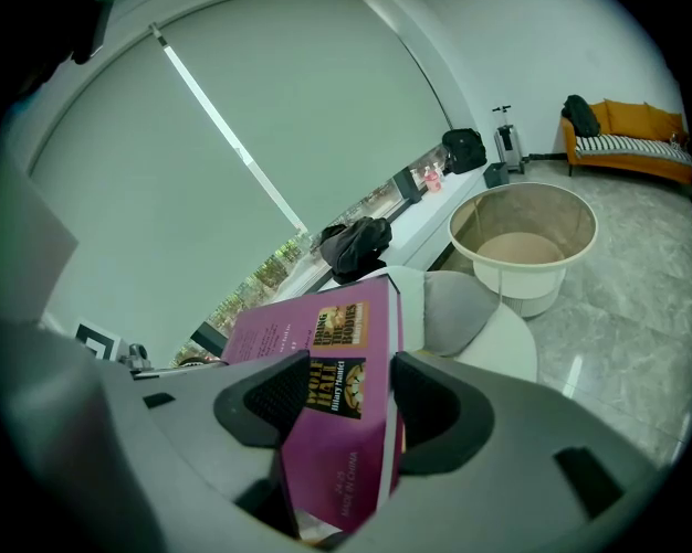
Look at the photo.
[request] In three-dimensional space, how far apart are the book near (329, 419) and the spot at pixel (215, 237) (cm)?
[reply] 84.9 centimetres
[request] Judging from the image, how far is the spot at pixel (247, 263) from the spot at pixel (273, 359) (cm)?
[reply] 79.5 centimetres
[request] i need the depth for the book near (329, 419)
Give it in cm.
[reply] 8.0 centimetres
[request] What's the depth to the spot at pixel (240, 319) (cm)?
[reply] 17.5 centimetres
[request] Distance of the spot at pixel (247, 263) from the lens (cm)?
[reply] 73.3 centimetres
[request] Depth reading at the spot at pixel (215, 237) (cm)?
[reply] 63.8 centimetres
